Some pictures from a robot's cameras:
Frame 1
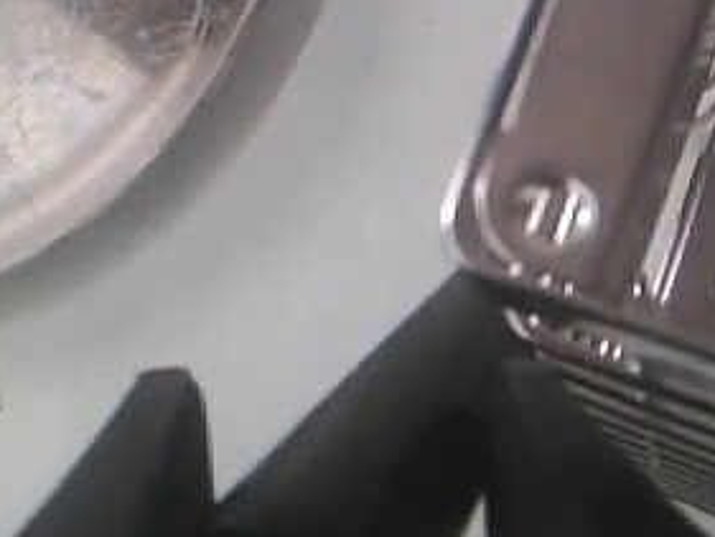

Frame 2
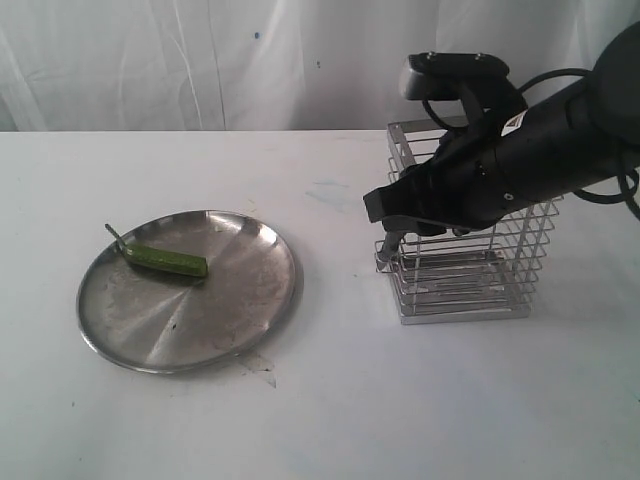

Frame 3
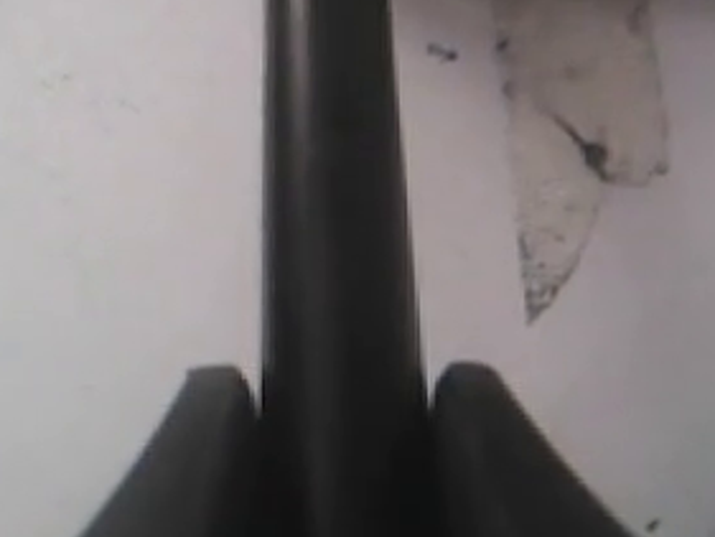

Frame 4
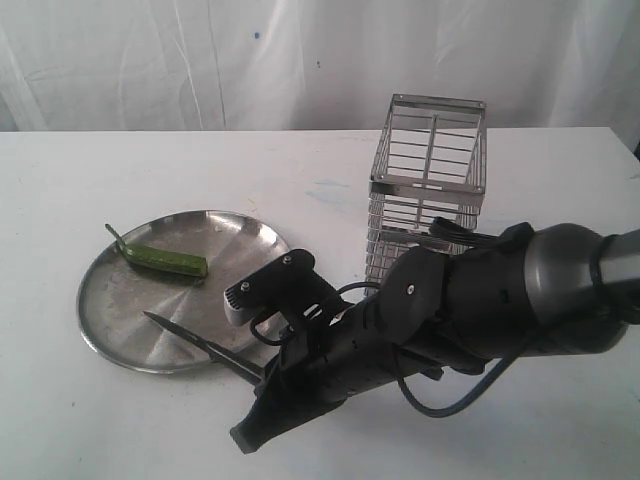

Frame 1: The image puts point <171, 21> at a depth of 32.3 centimetres.
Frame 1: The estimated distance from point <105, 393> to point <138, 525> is 22.3 centimetres.
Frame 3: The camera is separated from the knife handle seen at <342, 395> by 11.6 centimetres.
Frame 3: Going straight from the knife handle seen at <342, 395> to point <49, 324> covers 6.1 centimetres.
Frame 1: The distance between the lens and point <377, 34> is 31.4 centimetres.
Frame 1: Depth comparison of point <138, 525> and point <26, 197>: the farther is point <26, 197>.
